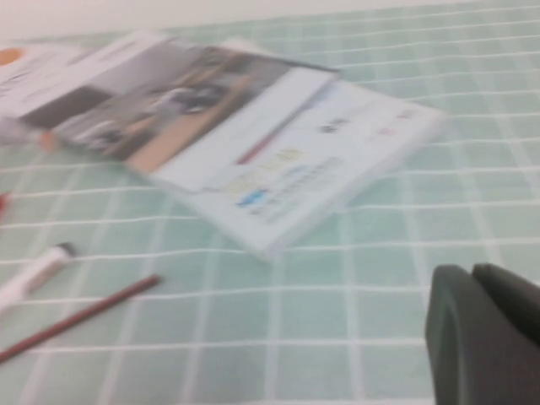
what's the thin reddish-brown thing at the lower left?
It looks like a pencil or a thin stick.
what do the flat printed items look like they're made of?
They look like paper, with a glossy printed finish.
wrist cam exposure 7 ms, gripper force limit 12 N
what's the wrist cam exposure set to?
The wrist cam exposure is 7 ms.
From the camera, how far is the point at <321, 161>? I need it in cm.
roughly 43.0 centimetres
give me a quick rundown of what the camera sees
A pale green surface with a white grid pattern has some printed books or magazines lying on it toward the upper left. A thin reddish-brown stick and a white pen-like object with a dark tip lie at the left. Dark gripper fingers show at the lower right, and the image is a bit blurry.
